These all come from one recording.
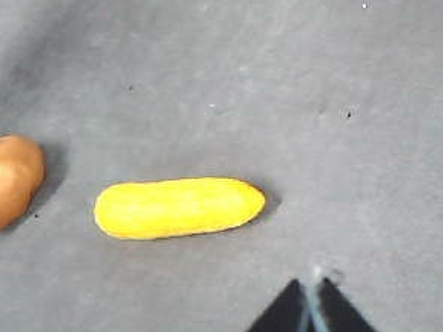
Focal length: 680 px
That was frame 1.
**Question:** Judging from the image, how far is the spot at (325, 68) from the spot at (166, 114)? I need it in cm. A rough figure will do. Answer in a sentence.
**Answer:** Going straight from the spot at (325, 68) to the spot at (166, 114) covers 15 centimeters.

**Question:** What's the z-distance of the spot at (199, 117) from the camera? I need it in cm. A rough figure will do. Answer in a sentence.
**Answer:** The camera is separated from the spot at (199, 117) by 59 centimeters.

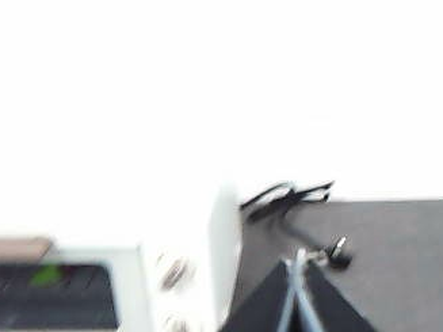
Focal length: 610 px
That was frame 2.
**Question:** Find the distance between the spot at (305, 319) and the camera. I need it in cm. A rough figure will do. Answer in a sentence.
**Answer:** The photo places the spot at (305, 319) at a depth of 11 centimeters.

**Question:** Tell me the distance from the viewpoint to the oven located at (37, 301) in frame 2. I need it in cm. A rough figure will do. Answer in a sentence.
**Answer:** The depth at the oven located at (37, 301) in frame 2 is 66 centimeters.

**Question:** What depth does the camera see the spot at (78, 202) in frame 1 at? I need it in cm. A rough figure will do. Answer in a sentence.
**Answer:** As far as I can tell, the spot at (78, 202) in frame 1 is 60 centimeters from the camera.

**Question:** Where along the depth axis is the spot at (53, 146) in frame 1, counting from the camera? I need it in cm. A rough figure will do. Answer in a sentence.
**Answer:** The spot at (53, 146) in frame 1 appears at a camera distance of 64 centimeters.

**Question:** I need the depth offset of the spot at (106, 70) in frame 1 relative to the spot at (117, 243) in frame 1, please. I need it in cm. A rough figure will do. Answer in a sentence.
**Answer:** Relative to the camera, the spot at (106, 70) in frame 1 is deeper than the spot at (117, 243) in frame 1 by 11 centimeters.

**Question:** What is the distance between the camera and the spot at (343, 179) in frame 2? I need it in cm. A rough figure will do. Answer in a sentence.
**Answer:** From the lens, the spot at (343, 179) in frame 2 is about 95 centimeters away.

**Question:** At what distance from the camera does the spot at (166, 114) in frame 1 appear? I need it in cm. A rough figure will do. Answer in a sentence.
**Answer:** Relative to the camera, the spot at (166, 114) in frame 1 sits at a depth of 61 centimeters.

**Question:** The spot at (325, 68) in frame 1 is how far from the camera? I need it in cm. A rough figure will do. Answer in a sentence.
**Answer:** The distance between the lens and the spot at (325, 68) in frame 1 is 57 centimeters.

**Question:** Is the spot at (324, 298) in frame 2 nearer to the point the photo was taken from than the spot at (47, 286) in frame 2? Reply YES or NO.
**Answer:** YES.

